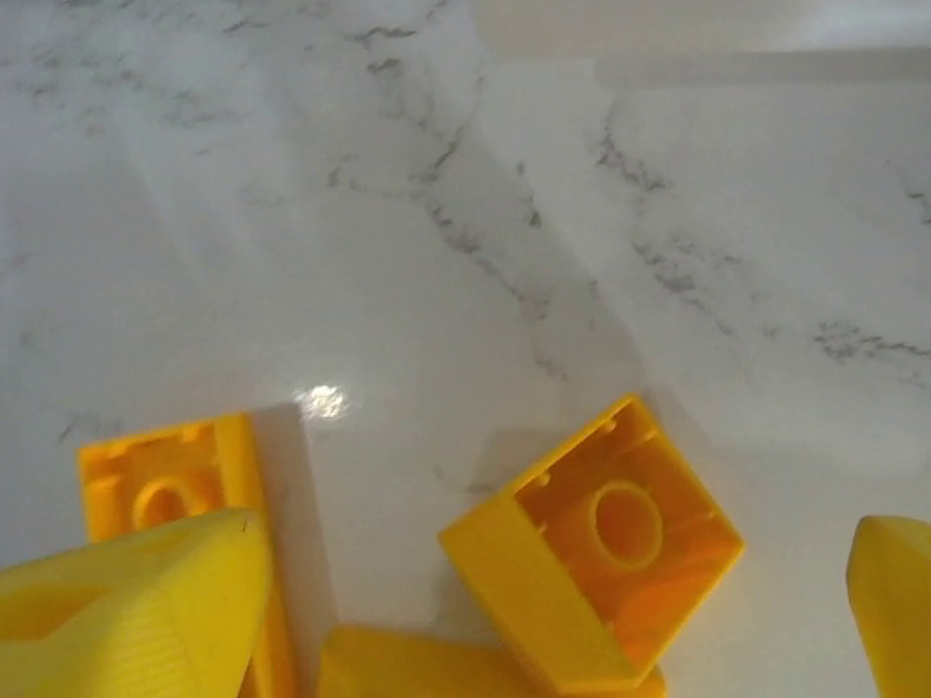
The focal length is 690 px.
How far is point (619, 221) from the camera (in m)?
0.127
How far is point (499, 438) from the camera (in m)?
0.128
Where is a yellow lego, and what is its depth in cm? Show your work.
Pixel: (587, 559)
Opposite edges: (502, 637), (703, 488)
Size in the image = √((703 - 502)² + (637 - 488)²) = 250 px
True size ≈ 3.9 cm
Depth = focal length · true size / size in the image = 690 · 3.9 / 250 = 10.8 cm
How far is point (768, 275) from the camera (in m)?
0.121
